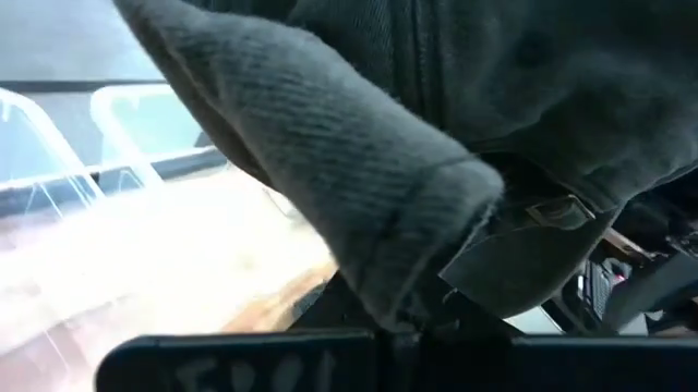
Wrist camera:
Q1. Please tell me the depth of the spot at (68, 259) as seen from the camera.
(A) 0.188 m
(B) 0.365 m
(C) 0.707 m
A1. B

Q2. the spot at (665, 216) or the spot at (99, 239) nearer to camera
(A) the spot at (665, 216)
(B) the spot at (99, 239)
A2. A

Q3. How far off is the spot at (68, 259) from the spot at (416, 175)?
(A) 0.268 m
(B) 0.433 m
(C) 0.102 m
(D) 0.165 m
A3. B

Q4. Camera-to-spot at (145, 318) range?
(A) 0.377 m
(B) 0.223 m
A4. A

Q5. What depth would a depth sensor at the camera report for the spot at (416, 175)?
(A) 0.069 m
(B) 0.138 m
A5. A

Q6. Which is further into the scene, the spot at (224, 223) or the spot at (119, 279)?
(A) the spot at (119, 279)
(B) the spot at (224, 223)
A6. B

